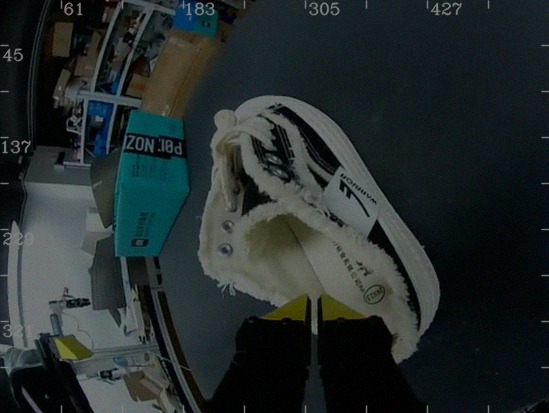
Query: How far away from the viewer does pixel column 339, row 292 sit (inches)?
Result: The depth is 5.8 in.
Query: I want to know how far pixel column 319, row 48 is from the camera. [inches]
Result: Its depth is about 8.6 in.
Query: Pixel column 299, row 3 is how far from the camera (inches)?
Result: I'd estimate 9.9 in.
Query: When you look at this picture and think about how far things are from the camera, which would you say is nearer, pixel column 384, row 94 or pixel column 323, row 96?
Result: pixel column 384, row 94
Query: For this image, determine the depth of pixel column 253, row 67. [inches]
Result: Somewhere near 12.5 in.
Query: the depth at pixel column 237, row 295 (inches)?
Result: Estimated at 12.3 in.
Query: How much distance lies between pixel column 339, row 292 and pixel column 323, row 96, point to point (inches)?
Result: About 7.0 in, straight-line.
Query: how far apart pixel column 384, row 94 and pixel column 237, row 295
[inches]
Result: Roughly 11.7 in in a straight line.
